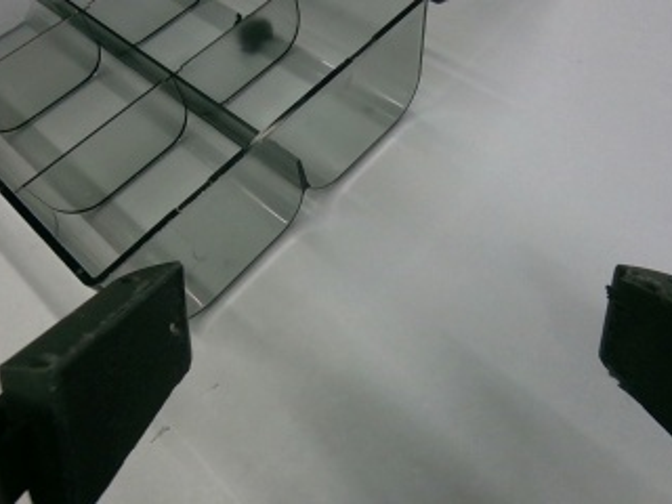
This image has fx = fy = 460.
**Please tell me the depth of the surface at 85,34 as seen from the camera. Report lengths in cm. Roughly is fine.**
I'd say 21 centimetres.

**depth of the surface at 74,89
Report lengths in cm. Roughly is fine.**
20 centimetres from the camera.

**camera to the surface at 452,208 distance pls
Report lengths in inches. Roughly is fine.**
Maybe 6 inches.

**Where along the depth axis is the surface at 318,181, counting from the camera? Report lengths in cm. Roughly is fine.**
I'd estimate 15 centimetres.

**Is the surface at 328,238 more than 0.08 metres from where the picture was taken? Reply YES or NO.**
YES

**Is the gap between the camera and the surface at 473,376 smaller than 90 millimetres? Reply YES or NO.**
NO

